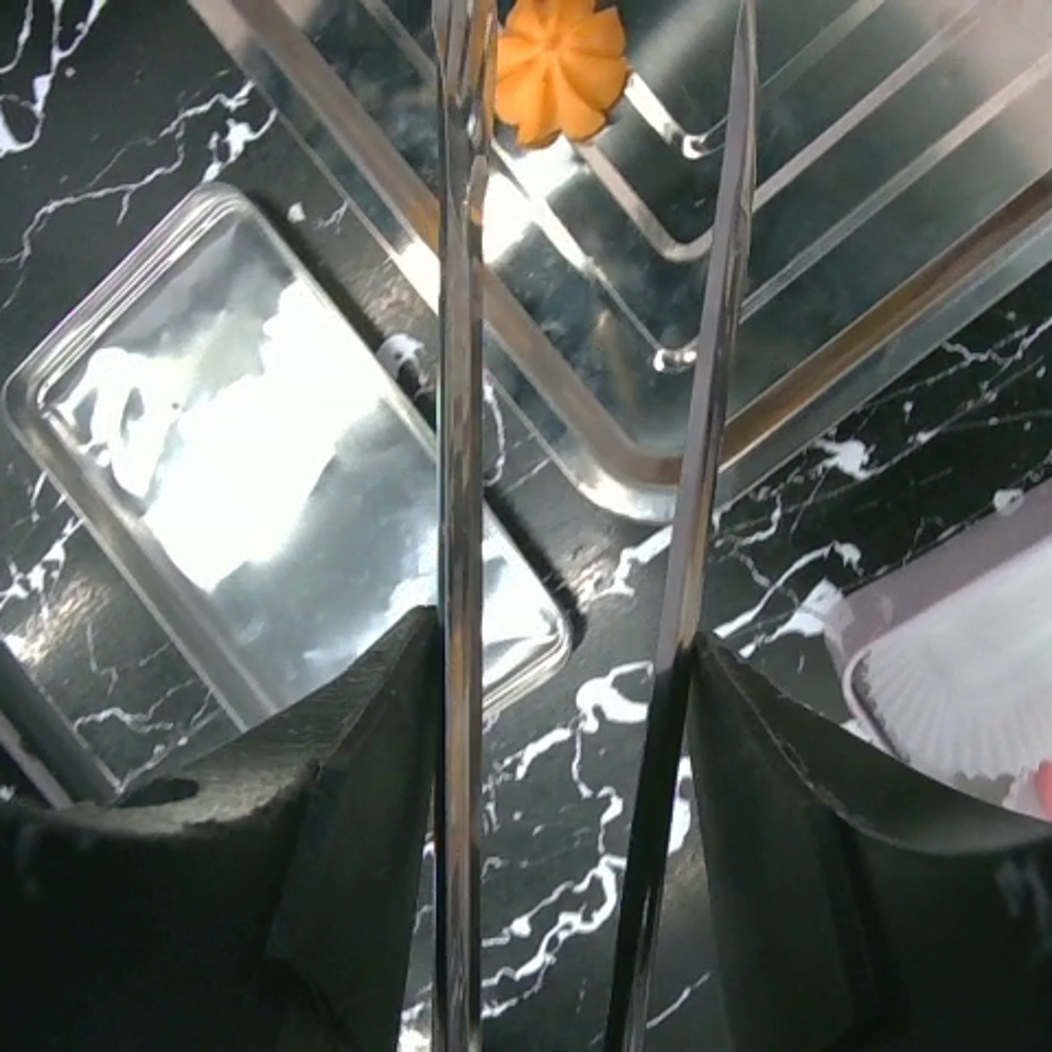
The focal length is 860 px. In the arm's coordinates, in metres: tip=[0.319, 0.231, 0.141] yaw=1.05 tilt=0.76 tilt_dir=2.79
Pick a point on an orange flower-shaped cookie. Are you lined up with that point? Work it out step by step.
Orange flower-shaped cookie: at (559, 60)
Going straight down, the gripper lands at: (637, 545)
Gap right in the image: about -0.019 m
Gap up in the image: about 0.142 m
Image right, in the arm's axes = (cos(yaw), sin(yaw)) = (cos(1.05), sin(1.05)) = (0.498, 0.867)
Image up, in the arm's axes = (-sin(yaw), cos(yaw)) = (-0.867, 0.498)
Move = gap right * image right + gap up * image up = -0.019 * (0.498, 0.867) + 0.142 * (-0.867, 0.498) = (-0.133, 0.054) m
Goal = tip + move = (0.319, 0.231) + (-0.133, 0.054) = (0.186, 0.285) m
Length of the move = sqrt((-0.133)^2 + 0.054^2) = 0.144 m
Lined up (within 0.02 m)? 0.144 >= 0.02, so no
